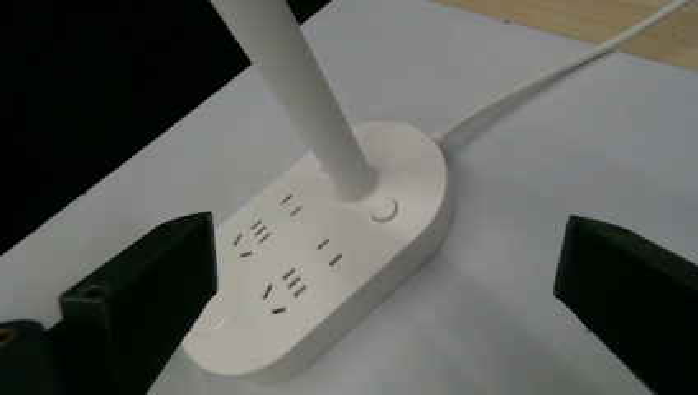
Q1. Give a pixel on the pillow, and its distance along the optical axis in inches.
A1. not in view

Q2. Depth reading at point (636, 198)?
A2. 7.1 inches

